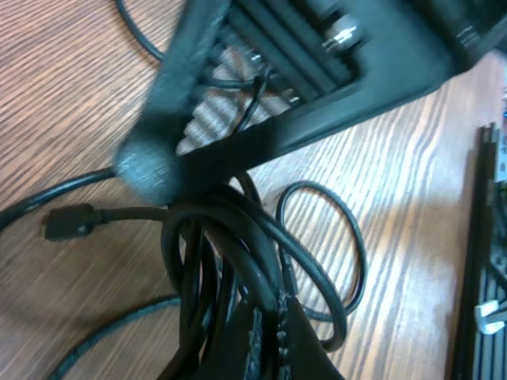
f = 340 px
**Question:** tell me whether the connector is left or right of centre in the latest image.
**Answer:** Left.

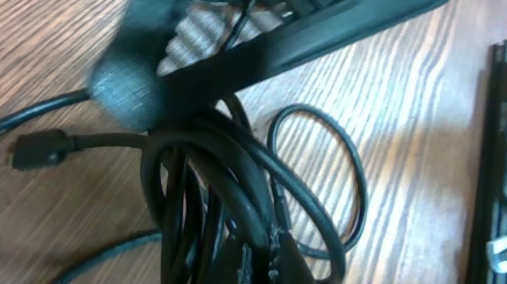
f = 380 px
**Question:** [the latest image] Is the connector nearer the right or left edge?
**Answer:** Left.

